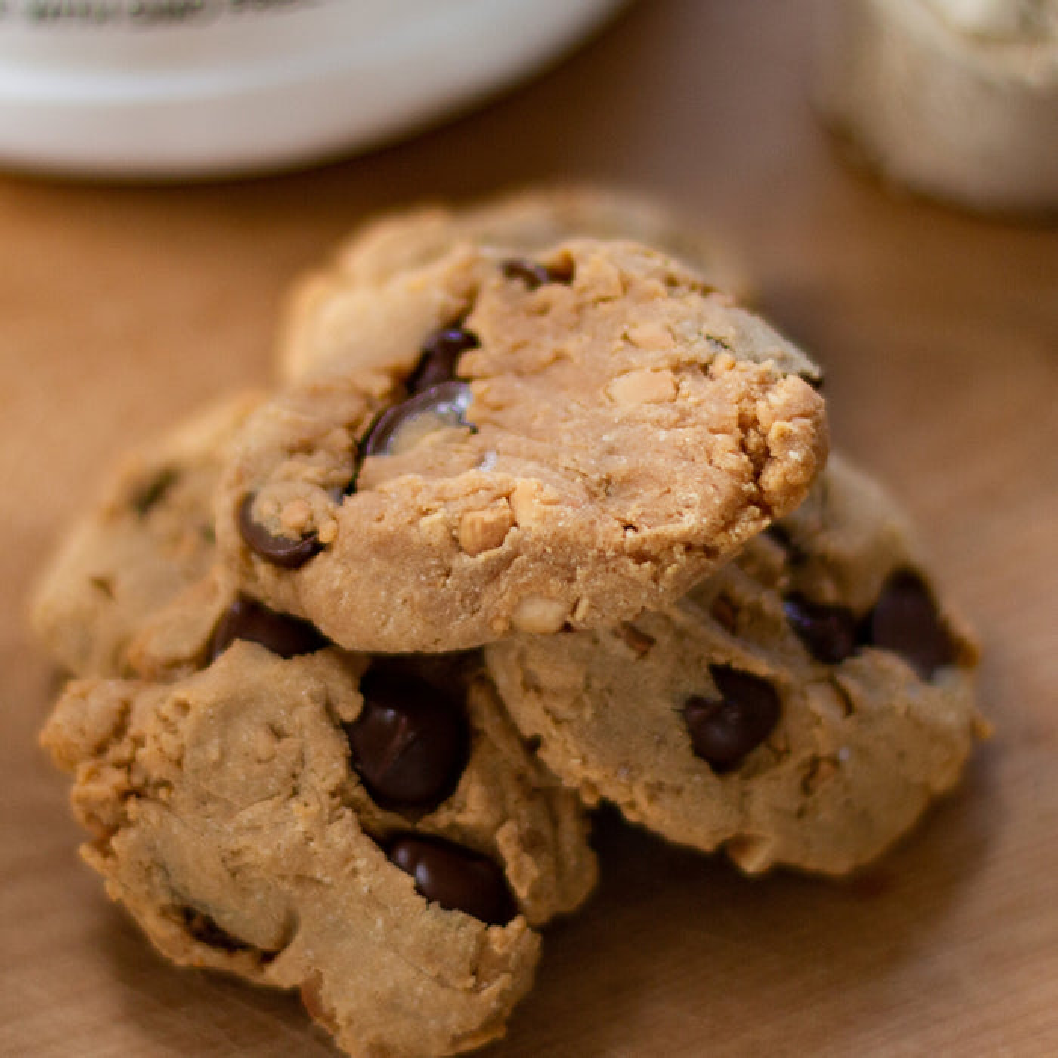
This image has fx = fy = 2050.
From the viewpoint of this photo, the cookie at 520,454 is 0.18 meters away.
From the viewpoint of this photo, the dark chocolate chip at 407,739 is 0.19 meters away.
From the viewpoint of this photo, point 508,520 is 0.18 meters away.
